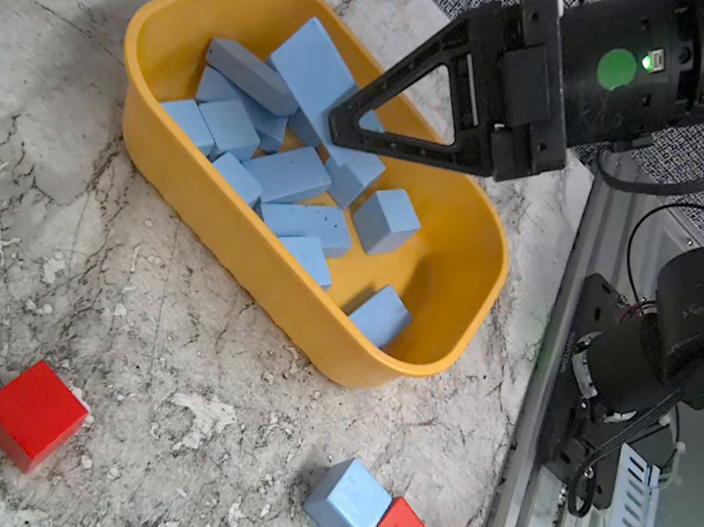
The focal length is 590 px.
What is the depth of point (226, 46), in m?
0.366
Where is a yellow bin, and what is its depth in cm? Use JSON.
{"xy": [251, 3], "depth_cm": 36.6}
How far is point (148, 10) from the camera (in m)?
0.298
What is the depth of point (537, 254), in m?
0.503
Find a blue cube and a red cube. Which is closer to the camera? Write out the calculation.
Blue cube: at (344, 506), depth ≈ 29.8 cm
Red cube: at (33, 414), depth ≈ 24.0 cm
Comparison: 24.0 < 29.8
Answer: red cube
